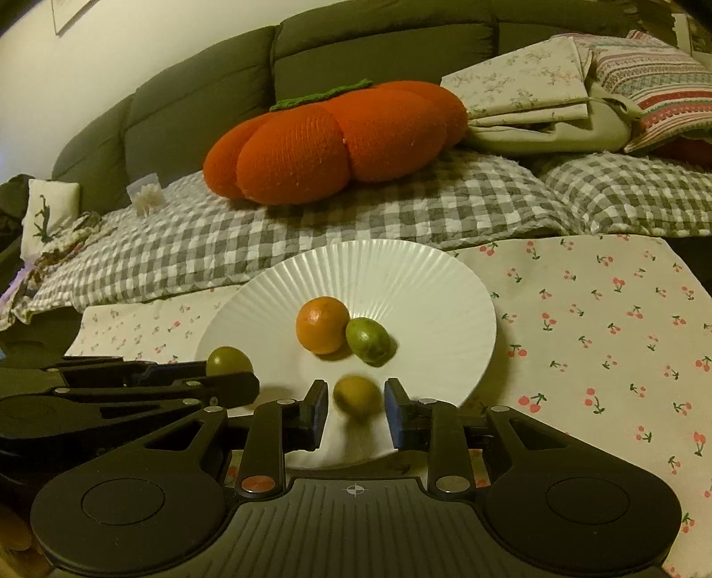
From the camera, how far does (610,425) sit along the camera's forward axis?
14.5 centimetres

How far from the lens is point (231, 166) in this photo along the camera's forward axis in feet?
1.104

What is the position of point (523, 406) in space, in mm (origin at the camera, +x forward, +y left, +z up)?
(177, -101, -60)

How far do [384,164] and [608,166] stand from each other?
302 mm

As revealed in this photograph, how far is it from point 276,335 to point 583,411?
229mm

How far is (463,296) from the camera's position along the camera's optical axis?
8.56 inches

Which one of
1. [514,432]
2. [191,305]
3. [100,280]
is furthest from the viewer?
[100,280]

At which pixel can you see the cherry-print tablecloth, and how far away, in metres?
(601, 320), 0.205 metres

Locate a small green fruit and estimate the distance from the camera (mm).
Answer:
[367,339], 220 mm

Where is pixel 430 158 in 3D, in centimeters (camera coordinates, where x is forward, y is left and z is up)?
(32.0, -7.7, 15.7)

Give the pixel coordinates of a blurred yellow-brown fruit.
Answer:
(357, 395)

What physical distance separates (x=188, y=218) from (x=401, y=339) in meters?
0.351

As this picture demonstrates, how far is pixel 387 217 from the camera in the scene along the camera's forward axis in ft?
1.078

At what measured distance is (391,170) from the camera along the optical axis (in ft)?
1.040

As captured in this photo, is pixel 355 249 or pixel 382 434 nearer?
pixel 382 434

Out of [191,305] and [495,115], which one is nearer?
[191,305]

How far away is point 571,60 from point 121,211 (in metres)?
1.175

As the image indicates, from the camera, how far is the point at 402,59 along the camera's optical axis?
61.0 cm

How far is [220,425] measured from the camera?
0.080 meters

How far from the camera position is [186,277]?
0.365 m
